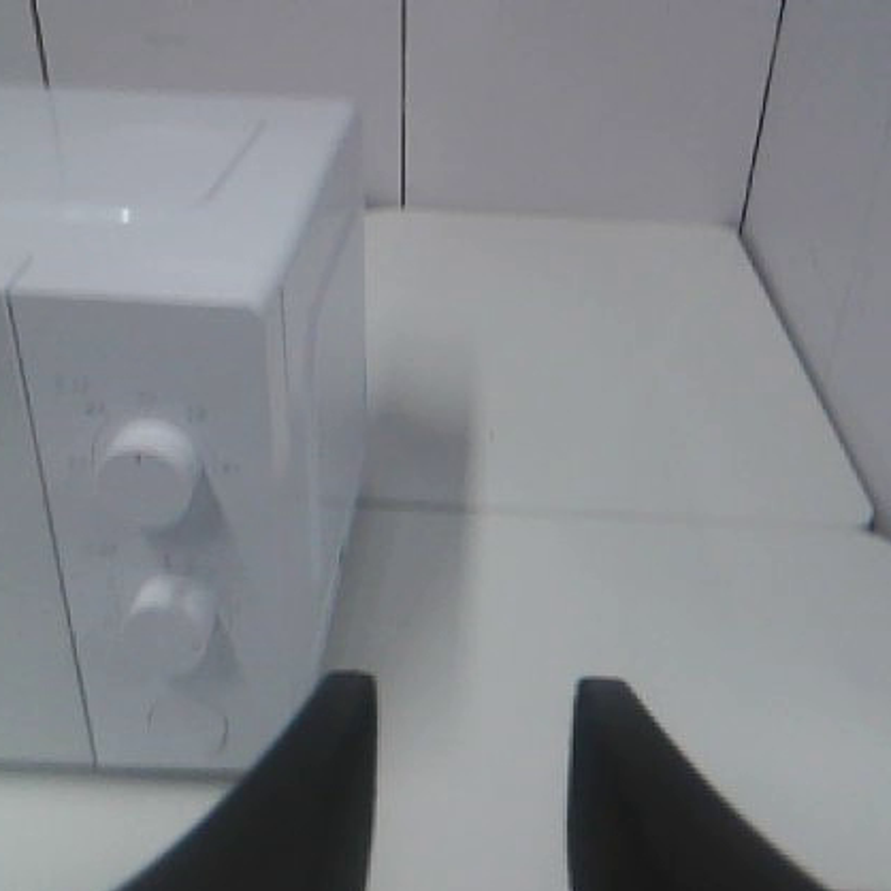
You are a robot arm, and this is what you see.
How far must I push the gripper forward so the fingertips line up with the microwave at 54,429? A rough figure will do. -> 9 in
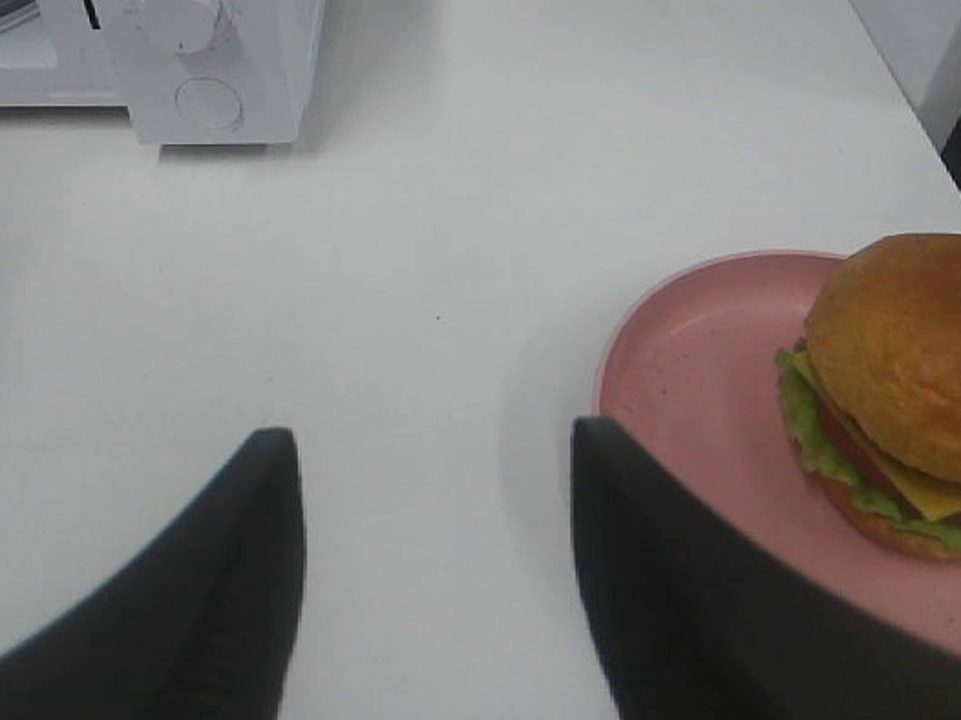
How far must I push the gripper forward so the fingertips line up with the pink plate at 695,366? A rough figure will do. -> 11 in
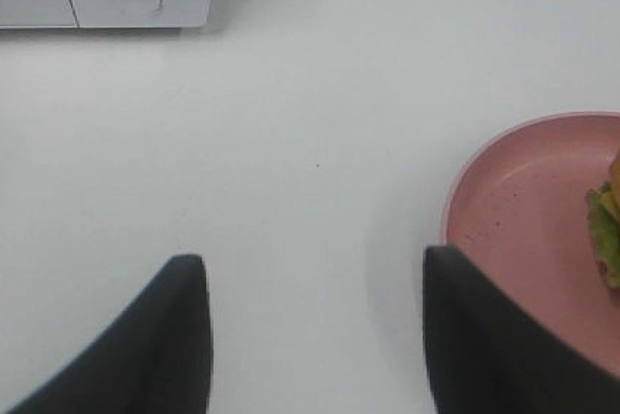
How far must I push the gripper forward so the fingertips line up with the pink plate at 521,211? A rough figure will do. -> 10 in
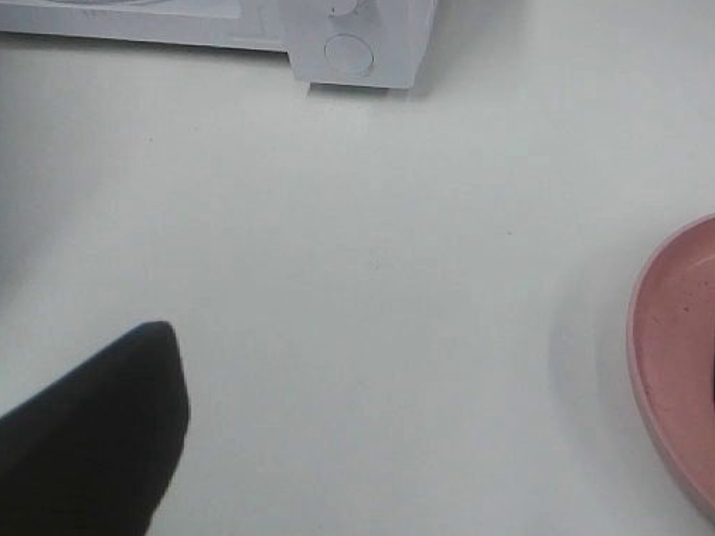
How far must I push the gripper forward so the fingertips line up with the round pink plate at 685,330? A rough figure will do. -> 9 in
